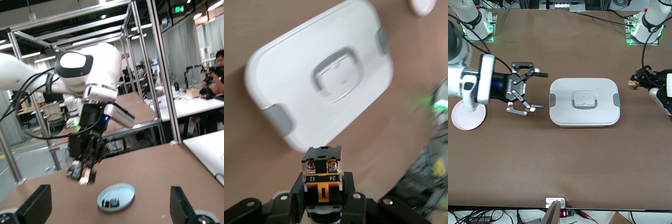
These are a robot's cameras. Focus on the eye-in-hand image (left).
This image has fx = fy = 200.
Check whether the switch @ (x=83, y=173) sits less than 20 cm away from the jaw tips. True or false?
false

